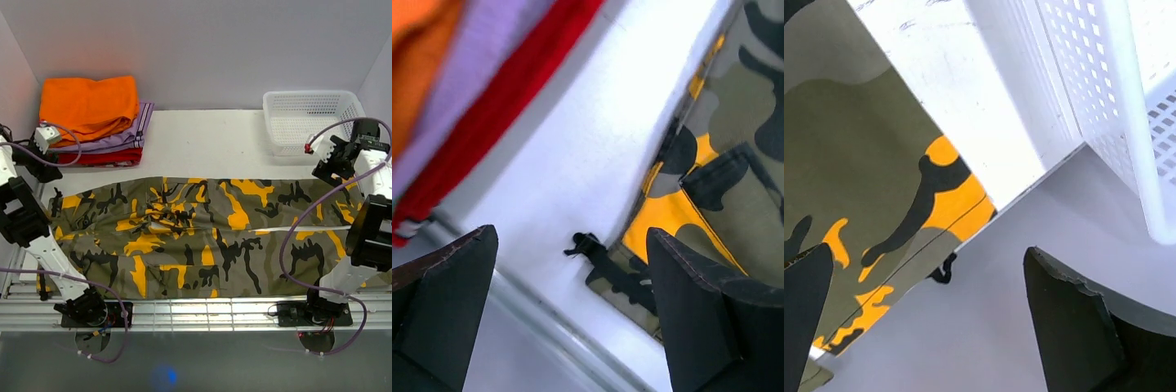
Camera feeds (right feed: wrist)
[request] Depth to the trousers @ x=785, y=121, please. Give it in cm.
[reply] 20.6
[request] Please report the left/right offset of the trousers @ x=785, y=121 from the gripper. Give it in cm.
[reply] left 8.4
